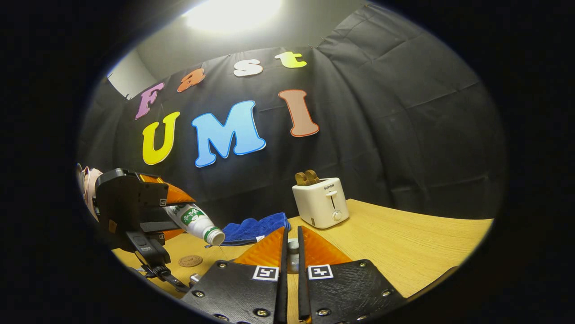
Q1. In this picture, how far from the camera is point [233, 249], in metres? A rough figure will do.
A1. Approx. 0.37 metres.

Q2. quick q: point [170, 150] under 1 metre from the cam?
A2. Yep.

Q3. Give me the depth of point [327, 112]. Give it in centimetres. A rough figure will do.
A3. Approx. 78 centimetres.

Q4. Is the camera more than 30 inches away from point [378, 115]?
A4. Nope.

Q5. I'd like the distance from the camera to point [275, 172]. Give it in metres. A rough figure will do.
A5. Approx. 0.68 metres.

